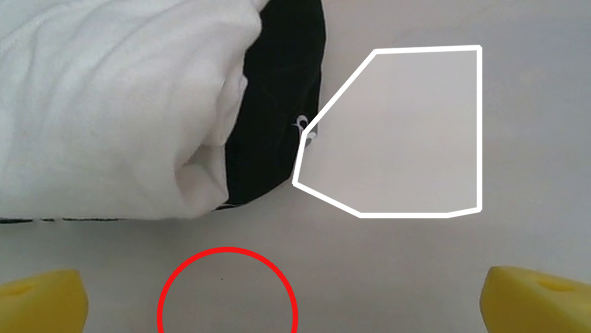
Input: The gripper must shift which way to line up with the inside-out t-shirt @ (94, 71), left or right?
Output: Left, that's it.
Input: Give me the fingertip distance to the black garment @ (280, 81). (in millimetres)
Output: That's about 113 millimeters.
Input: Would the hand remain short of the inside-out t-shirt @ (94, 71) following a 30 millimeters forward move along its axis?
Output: yep
